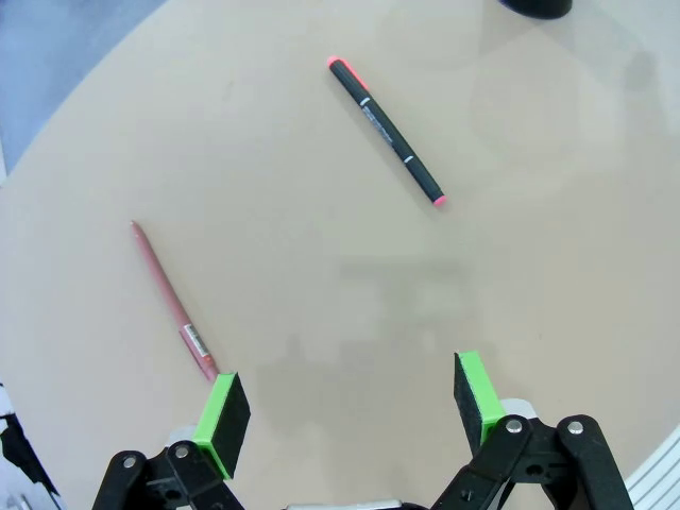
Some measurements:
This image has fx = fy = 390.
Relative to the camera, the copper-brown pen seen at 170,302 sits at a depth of 26.8 cm.
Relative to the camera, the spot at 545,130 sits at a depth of 23.9 cm.
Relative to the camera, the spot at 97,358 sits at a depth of 28.2 cm.
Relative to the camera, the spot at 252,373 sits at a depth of 25.8 cm.
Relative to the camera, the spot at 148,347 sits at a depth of 27.4 cm.
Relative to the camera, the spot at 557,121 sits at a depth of 23.8 cm.
